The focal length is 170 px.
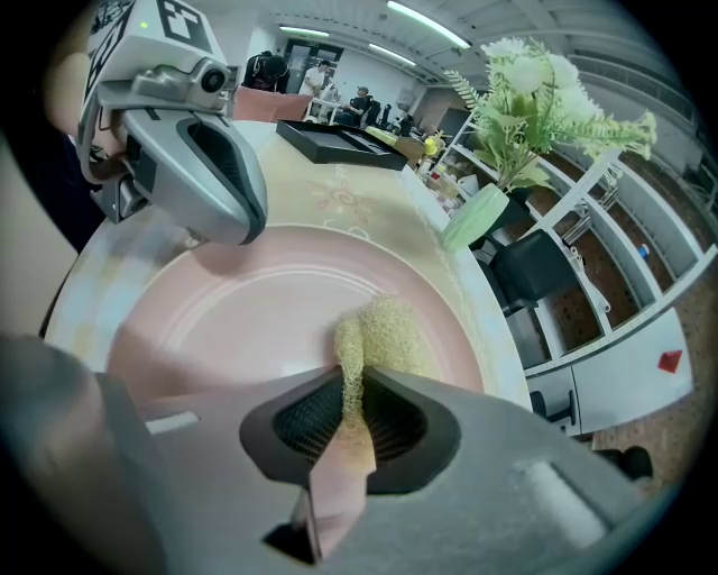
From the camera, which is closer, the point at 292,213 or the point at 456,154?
the point at 292,213

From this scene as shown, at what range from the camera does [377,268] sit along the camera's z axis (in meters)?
0.152

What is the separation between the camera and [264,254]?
12.1 centimetres

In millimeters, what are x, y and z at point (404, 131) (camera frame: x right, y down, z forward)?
(1112, -3359, 2975)

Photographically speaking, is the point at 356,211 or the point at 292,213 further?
the point at 356,211

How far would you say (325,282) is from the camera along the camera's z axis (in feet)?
0.462

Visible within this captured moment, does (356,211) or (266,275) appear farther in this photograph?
(356,211)

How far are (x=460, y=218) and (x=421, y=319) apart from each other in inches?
7.48

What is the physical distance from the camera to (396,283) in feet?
0.499

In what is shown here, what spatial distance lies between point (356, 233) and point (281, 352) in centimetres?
15.5

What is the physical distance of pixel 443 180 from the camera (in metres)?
1.018

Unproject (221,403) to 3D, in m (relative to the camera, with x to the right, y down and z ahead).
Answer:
(-0.079, 0.072, 0.072)

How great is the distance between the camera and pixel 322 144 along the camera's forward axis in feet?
1.162

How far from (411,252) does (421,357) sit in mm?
151

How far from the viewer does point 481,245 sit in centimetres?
125.1

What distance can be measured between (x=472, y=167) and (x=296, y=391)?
2969 mm

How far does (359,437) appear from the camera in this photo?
0.089 metres

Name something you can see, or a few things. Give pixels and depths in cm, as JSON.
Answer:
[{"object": "sponge", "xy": [379, 335], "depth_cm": 11.6}]
